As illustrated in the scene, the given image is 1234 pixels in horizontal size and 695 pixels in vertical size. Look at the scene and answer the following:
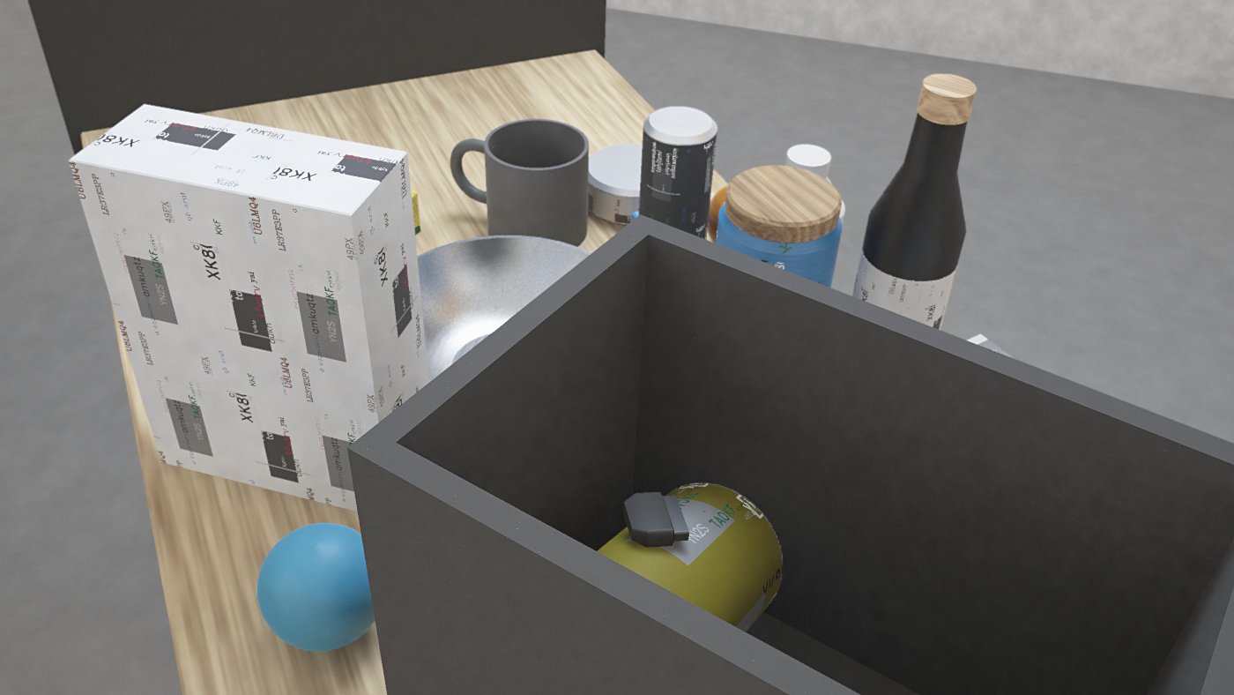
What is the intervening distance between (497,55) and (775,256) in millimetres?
578

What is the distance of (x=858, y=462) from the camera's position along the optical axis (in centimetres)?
53.8

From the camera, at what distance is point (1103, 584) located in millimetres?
493

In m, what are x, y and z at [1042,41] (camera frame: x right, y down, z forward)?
(1.194, -0.858, 3.190)

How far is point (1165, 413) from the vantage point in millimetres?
2106

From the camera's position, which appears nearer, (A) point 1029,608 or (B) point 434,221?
(A) point 1029,608

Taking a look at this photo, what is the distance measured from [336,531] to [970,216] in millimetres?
2274

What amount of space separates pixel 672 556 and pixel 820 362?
11.1 cm

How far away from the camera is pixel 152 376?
26.22 inches

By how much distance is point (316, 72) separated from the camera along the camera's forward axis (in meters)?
1.098

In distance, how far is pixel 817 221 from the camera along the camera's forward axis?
686mm

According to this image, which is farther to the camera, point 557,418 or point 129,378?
point 129,378

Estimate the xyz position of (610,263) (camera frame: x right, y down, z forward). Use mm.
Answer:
(-3, -38, 519)

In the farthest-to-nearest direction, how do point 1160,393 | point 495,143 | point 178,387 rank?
point 1160,393 > point 495,143 > point 178,387

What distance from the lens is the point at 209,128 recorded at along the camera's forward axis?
0.609 meters

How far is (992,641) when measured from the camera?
1.800ft

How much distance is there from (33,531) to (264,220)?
1481mm
